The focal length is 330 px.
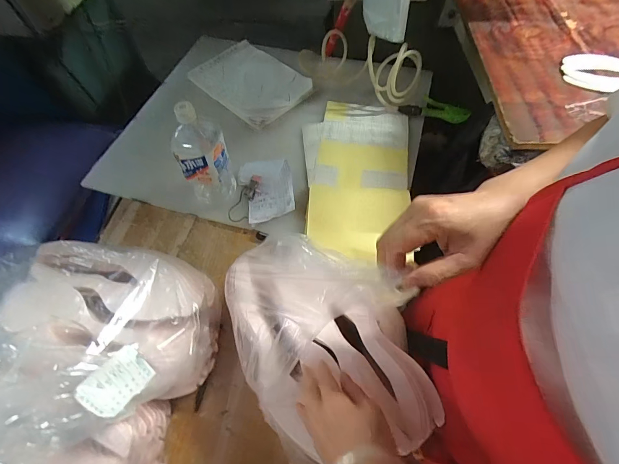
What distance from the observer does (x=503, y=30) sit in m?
0.62

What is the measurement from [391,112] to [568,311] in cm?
67.7

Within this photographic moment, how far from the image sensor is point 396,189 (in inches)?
26.35

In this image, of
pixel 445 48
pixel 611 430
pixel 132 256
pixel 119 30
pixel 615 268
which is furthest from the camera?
pixel 119 30

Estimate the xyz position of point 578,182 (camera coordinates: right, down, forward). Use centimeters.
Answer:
(17.6, -3.2, 21.8)

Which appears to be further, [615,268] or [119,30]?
[119,30]

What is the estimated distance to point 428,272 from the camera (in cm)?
27.0

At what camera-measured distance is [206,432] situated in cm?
49.6

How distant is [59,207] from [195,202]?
0.73m

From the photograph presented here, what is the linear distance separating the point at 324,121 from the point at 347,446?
25.88 inches

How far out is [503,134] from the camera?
51.5 cm

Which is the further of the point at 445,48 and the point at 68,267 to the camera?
the point at 445,48

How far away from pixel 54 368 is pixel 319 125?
0.65 meters

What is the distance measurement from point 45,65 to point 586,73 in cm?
133.3

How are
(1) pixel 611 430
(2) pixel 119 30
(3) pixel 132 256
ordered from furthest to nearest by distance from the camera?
(2) pixel 119 30
(3) pixel 132 256
(1) pixel 611 430

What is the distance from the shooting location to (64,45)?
1155 mm

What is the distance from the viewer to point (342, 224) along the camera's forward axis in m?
0.62

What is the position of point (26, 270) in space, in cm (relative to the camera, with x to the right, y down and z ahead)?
(-42.7, 5.8, 50.3)

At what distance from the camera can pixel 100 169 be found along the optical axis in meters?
0.68

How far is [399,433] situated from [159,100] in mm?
763

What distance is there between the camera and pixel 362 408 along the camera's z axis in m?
0.33

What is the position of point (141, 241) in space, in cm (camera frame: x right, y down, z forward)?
(-32.4, 1.7, 64.5)

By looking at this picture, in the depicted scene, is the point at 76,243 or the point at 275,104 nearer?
the point at 76,243
